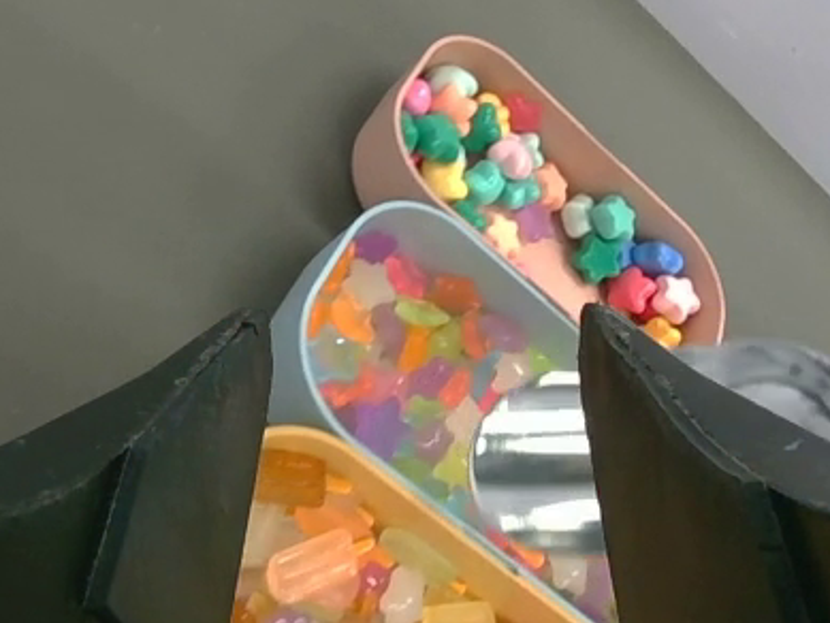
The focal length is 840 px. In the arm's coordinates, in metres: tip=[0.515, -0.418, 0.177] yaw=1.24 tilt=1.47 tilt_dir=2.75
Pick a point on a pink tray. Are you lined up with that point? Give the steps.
Pink tray: at (385, 173)
Where the gripper would land, going straight down: (166, 506)
Gap right in the picture: about 0.055 m
Gap up in the picture: about 0.129 m
Picture right, in the arm's axes = (cos(yaw), sin(yaw)) = (cos(1.24), sin(1.24)) = (0.325, 0.946)
Picture up, in the arm's axes = (-sin(yaw), cos(yaw)) = (-0.946, 0.325)
Move = gap right * picture right + gap up * picture up = 0.055 * (0.325, 0.946) + 0.129 * (-0.946, 0.325) = (-0.104, 0.094) m
Target = tip + move = (0.515, -0.418) + (-0.104, 0.094) = (0.411, -0.324) m
Length of the move = sqrt((-0.104)^2 + 0.094^2) = 0.140 m
Lined up (within 0.02 m)? 0.140 >= 0.02, so no
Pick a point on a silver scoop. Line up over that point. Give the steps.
Silver scoop: at (530, 446)
Where the gripper would land, going straight down: (166, 506)
Gap right in the picture: about 0.074 m
Gap up in the picture: about 0.009 m
Picture right, in the arm's axes = (cos(yaw), sin(yaw)) = (cos(1.24), sin(1.24)) = (0.325, 0.946)
Picture up, in the arm's axes = (-sin(yaw), cos(yaw)) = (-0.946, 0.325)
Move = gap right * picture right + gap up * picture up = 0.074 * (0.325, 0.946) + 0.009 * (-0.946, 0.325) = (0.016, 0.073) m
Target = tip + move = (0.515, -0.418) + (0.016, 0.073) = (0.531, -0.345) m
Length of the move = sqrt(0.016^2 + 0.073^2) = 0.075 m
Lined up before moving (within 0.02 m)? 0.075 >= 0.02, so no
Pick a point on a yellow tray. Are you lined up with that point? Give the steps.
Yellow tray: at (521, 600)
Where the gripper would land, going straight down: (166, 506)
Gap right in the picture: about 0.115 m
Gap up in the picture: about -0.020 m
Picture right, in the arm's axes = (cos(yaw), sin(yaw)) = (cos(1.24), sin(1.24)) = (0.325, 0.946)
Picture up, in the arm's axes = (-sin(yaw), cos(yaw)) = (-0.946, 0.325)
Move = gap right * picture right + gap up * picture up = 0.115 * (0.325, 0.946) + (-0.020) * (-0.946, 0.325) = (0.056, 0.102) m
Target = tip + move = (0.515, -0.418) + (0.056, 0.102) = (0.571, -0.316) m
Length of the move = sqrt(0.056^2 + 0.102^2) = 0.116 m
Lined up (within 0.02 m)? 0.116 >= 0.02, so no
